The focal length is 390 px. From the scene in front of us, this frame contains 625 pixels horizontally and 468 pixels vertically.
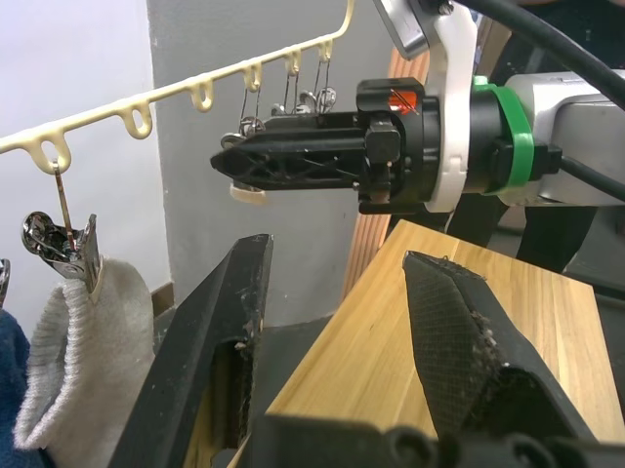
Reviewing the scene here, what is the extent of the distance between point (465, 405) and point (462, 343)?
0.010 metres

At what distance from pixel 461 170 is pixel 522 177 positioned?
0.089 feet

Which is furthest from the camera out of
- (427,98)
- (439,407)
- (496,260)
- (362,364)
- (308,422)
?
(496,260)

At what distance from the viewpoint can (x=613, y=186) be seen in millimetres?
160

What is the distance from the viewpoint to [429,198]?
0.177m

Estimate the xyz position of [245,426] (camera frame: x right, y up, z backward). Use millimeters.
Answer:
(-12, -35, -69)

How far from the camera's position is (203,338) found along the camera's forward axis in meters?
0.063

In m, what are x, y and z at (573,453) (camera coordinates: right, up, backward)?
(0.035, -0.029, -0.050)

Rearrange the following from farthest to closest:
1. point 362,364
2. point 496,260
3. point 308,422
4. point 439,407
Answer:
point 496,260 > point 362,364 > point 439,407 > point 308,422

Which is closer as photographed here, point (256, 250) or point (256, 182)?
point (256, 250)

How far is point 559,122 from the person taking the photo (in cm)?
16.4

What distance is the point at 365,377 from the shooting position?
34.5 centimetres

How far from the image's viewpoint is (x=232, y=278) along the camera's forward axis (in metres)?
0.075

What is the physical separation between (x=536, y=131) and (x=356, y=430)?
162mm

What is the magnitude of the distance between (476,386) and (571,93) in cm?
15.5

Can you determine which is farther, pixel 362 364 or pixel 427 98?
pixel 362 364

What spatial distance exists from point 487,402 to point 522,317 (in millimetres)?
415

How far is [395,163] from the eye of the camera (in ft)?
0.530

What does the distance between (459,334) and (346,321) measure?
1.115ft

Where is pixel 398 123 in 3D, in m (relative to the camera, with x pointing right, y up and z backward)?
(0.037, 0.046, -0.159)

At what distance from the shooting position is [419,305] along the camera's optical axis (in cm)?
9.4

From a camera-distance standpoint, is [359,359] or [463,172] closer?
[463,172]

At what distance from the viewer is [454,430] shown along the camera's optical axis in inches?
2.77
